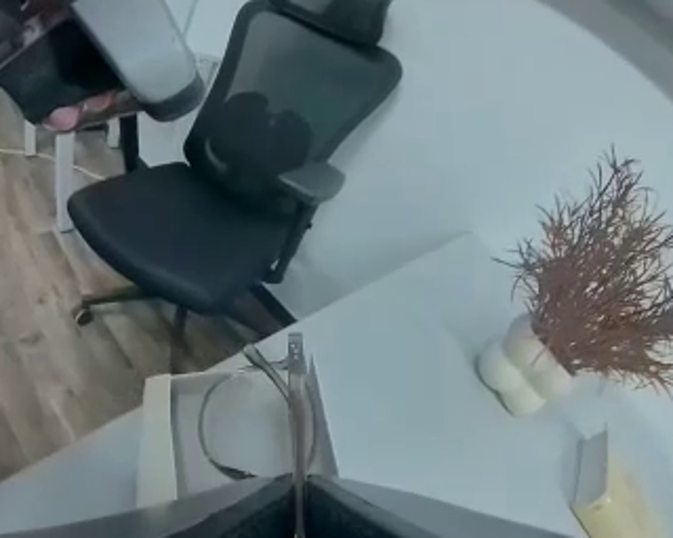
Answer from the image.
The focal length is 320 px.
Could you estimate how far the point at column 516, row 116 is from the camera (cm)?
Answer:
72.6 centimeters
does the camera sit more than 71 centimeters from the point at column 59, row 270
(yes/no)
Answer:
yes
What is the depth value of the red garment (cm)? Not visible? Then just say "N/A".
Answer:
N/A
